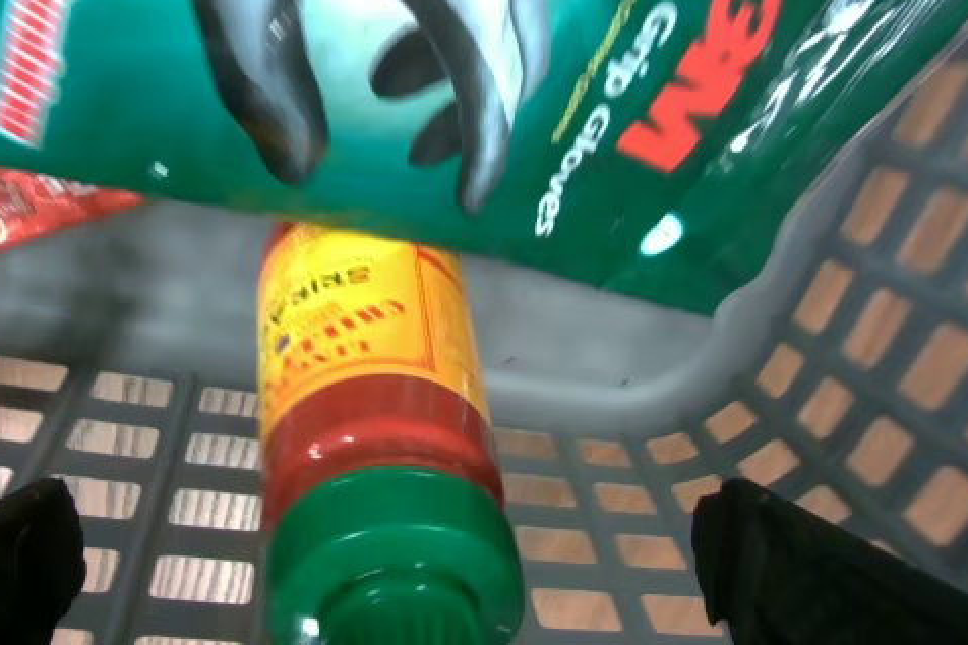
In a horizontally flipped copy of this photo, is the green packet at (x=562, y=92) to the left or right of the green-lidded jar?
left

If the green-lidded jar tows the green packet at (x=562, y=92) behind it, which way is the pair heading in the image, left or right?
left

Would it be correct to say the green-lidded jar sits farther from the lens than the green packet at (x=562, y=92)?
no

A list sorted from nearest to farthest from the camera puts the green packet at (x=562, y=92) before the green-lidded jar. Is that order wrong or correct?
wrong

